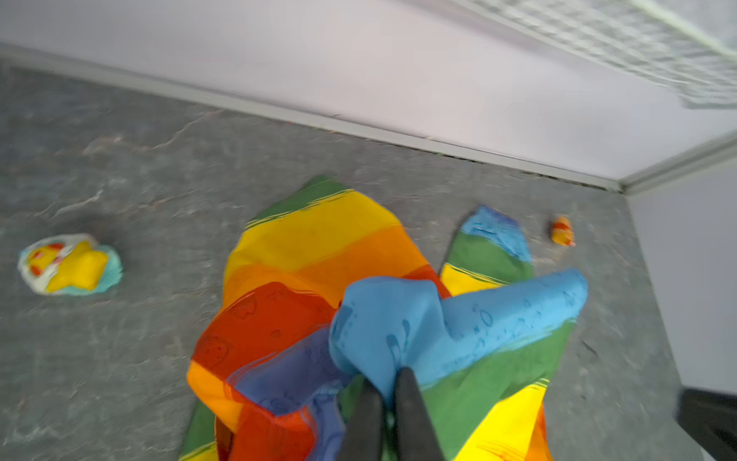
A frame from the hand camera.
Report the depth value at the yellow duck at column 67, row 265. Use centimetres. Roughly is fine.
24
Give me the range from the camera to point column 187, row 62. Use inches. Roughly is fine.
14
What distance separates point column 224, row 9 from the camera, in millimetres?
300
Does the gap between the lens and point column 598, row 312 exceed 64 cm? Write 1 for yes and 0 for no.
0
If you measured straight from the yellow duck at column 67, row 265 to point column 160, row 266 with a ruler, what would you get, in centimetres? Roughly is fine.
7
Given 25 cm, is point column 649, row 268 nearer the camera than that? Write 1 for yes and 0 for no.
0
